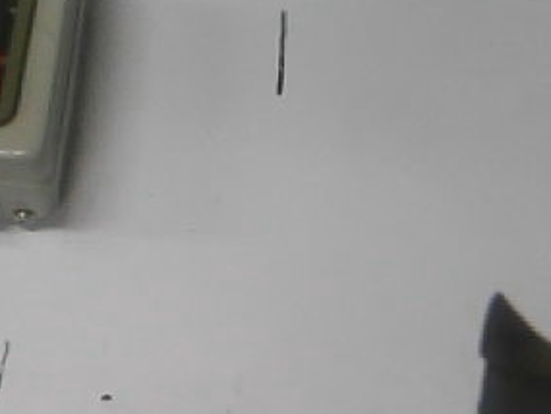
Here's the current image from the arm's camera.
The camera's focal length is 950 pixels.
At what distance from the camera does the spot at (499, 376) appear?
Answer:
About 4.4 inches from the camera.
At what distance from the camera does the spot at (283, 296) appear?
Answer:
About 12.7 inches from the camera.
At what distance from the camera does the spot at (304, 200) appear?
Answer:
About 13.3 inches from the camera.
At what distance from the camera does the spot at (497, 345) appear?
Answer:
About 4.4 inches from the camera.
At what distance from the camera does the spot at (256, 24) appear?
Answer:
About 14.4 inches from the camera.
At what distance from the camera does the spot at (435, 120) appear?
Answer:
About 14.1 inches from the camera.
